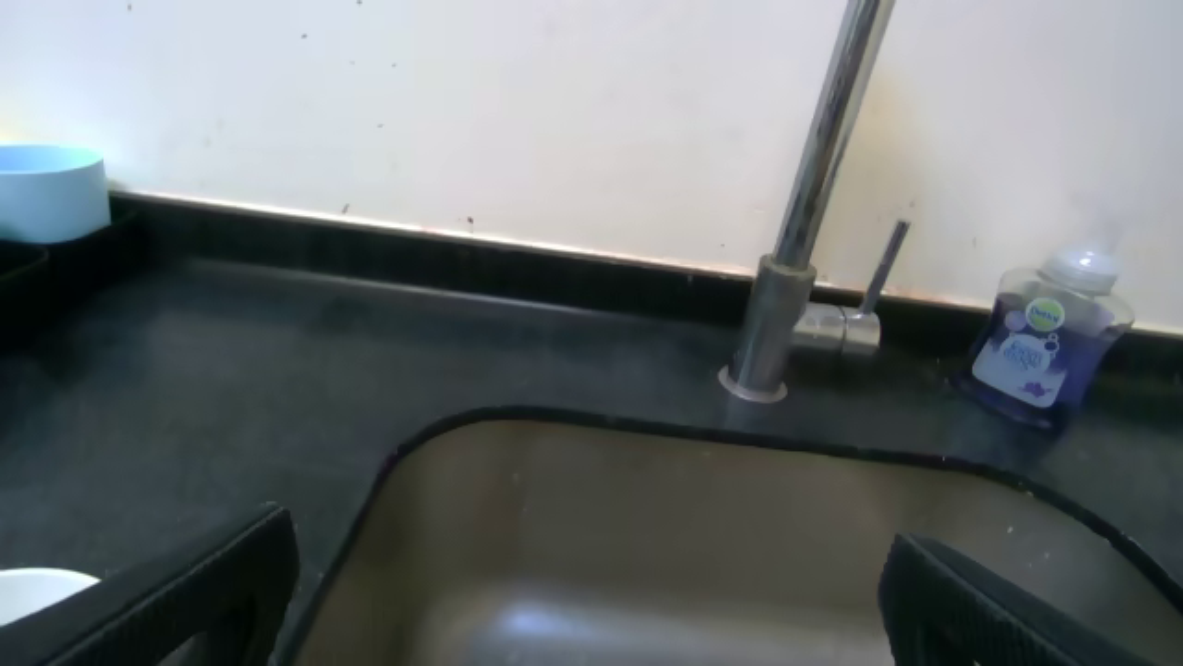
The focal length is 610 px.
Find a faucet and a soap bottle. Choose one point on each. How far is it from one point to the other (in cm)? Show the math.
Faucet: pixel (786, 322), depth ~ 35.3 cm
Soap bottle: pixel (1058, 317), depth ~ 36.2 cm
Offset across the image ~ 16.8 cm
Depth offset = 36.2 - 35.3 = 0.9 cm
Straight-line distance = sqrt(offset across the image**2 + depth offset**2) = sqrt(16.8**2 + 0.9**2) = 16.8 cm
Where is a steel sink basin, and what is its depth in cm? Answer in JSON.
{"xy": [568, 544], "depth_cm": 28.0}
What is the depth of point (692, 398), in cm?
36.6
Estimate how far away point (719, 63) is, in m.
0.388
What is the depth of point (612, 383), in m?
0.370
